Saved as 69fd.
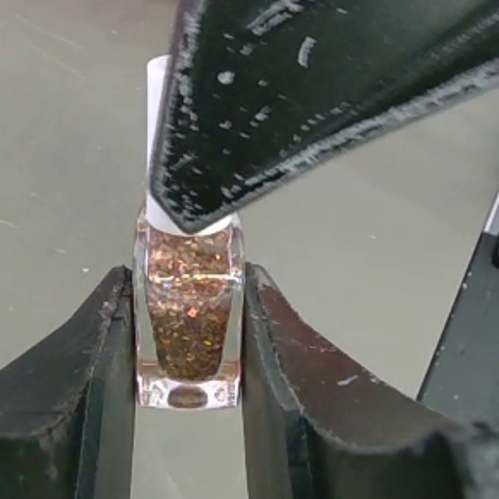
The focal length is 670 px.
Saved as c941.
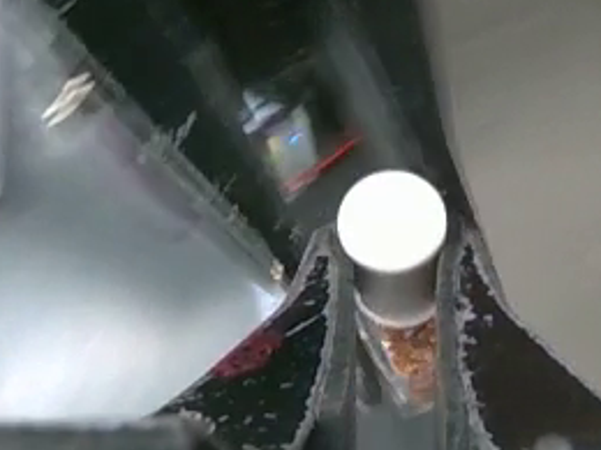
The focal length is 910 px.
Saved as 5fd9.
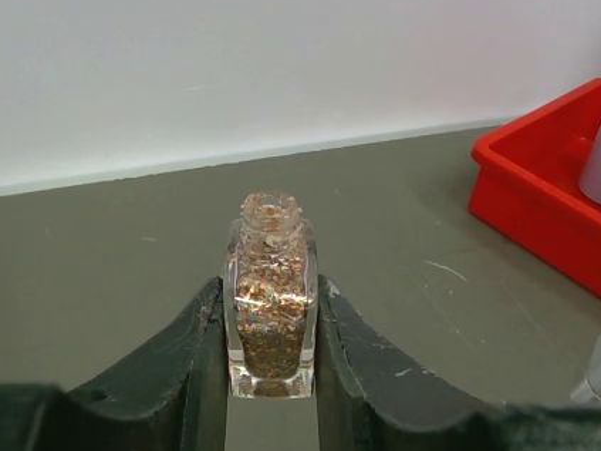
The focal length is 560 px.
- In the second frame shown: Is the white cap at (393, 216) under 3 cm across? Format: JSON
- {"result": true}
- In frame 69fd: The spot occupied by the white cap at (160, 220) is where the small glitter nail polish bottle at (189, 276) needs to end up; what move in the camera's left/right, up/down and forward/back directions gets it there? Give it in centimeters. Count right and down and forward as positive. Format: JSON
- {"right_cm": -0.5, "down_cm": -1.0, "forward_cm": 0.3}
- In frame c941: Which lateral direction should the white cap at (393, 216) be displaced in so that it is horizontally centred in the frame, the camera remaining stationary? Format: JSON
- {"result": "left"}
